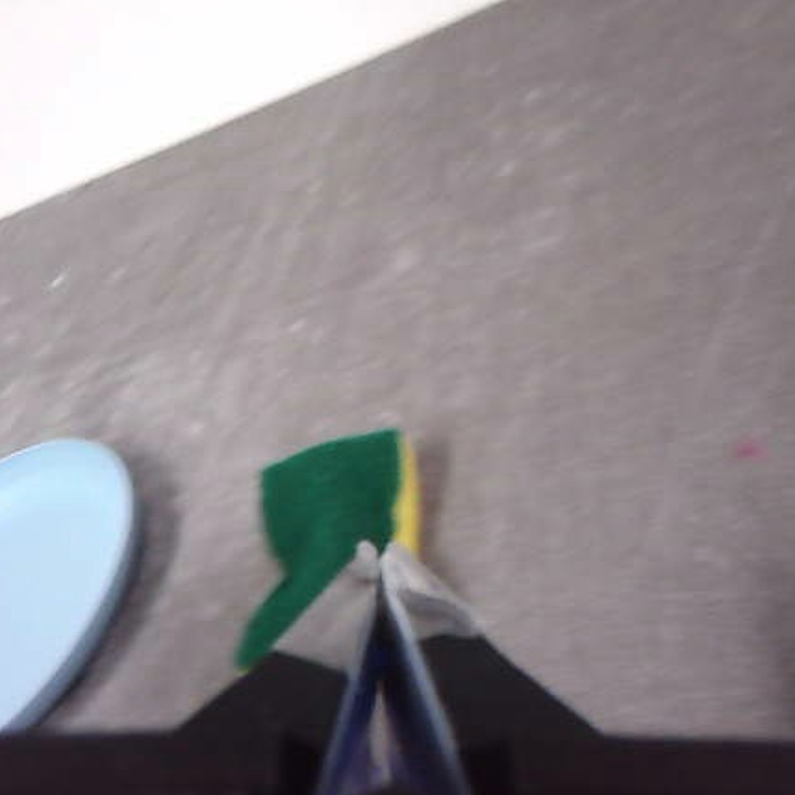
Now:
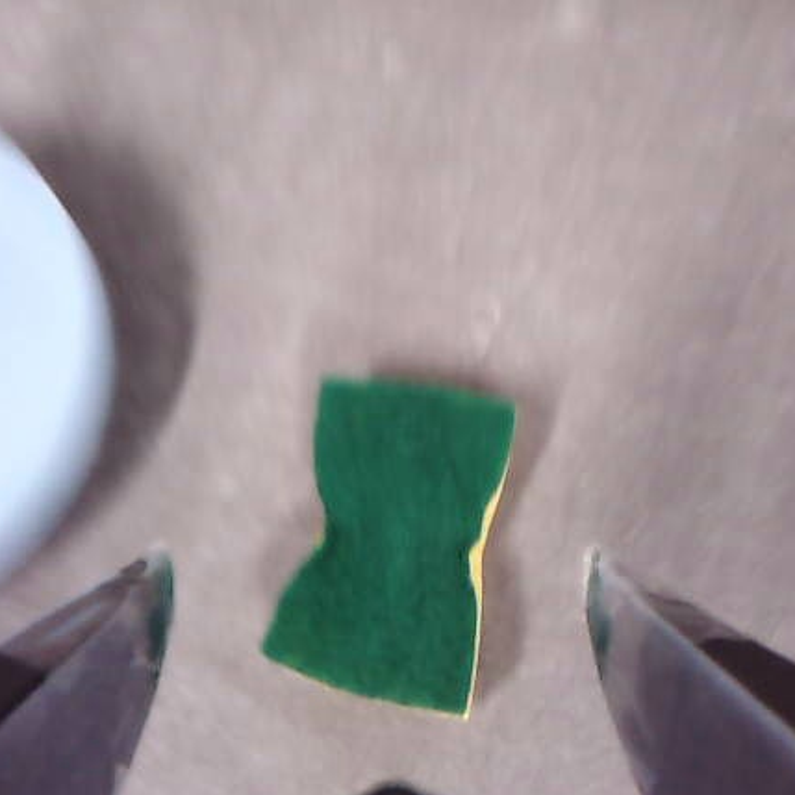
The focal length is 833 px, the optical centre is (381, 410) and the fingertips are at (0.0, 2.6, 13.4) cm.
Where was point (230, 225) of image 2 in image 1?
[200, 450]
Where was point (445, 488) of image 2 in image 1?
[356, 492]
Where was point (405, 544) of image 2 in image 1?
[331, 536]
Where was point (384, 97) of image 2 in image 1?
[295, 343]
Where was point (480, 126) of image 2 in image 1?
[359, 332]
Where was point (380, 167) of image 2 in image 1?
[298, 377]
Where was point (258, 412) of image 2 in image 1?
[233, 551]
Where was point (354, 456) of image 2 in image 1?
[288, 504]
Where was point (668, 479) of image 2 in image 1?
[542, 458]
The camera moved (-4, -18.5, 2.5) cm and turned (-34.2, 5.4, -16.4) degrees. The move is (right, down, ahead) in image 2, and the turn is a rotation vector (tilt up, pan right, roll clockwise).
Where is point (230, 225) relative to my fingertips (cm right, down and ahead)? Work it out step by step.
In image 1: (200, 450)
Lens distortion: small
With the camera's turn undone = (200, 450) rotated by (34.2, -5.4, 16.4) degrees = (149, -184)
Parallax in y = -184 - 225 = -409 px
Pixels from centre = -184 - 410 = -594 px
Depth = (focal length * move down - pixels from centre * move ahead) / parallax = (833 * (-18.5) - (-594) * 2.5) / (-409) = (-15410.5 - (-1485)) / (-409) = -13925.5 / (-409) = 34.0 cm
Right of the camera = (x - centre x) * depth / focal length = (230 - 381) * 34.0 / 833 = -6.2 cm
Down from the camera = (y - centre y) * depth / focal length = (225 - 410) * 34.0 / 833 = -7.6 cm
From the fingertips = (right, down, depth) - fingertips = (-6.2, -7.6, 34.0) - (0.0, 2.6, 13.4) = (-6.2, -10.2, 20.6) cm
Between the fingers? no
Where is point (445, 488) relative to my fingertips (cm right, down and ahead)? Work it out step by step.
In image 1: (356, 492)
Lens distortion: small
With the camera's turn undone = (356, 492) rotated by (34.2, -5.4, 16.4) degrees = (321, -64)
Parallax in y = -64 - 488 = -552 px
Pixels from centre = -64 - 410 = -474 px
Depth = (focal length * move down - pixels from centre * move ahead) / parallax = (833 * (-18.5) - (-474) * 2.5) / (-552) = (-15410.5 - (-1185)) / (-552) = -14225.5 / (-552) = 25.8 cm
Right of the camera = (x - centre x) * depth / focal length = (445 - 381) * 25.8 / 833 = 2.0 cm
Down from the camera = (y - centre y) * depth / focal length = (488 - 410) * 25.8 / 833 = 2.4 cm
From the fingertips = (right, down, depth) - fingertips = (2.0, 2.4, 25.8) - (0.0, 2.6, 13.4) = (2.0, -0.2, 12.4) cm
Between the fingers? no
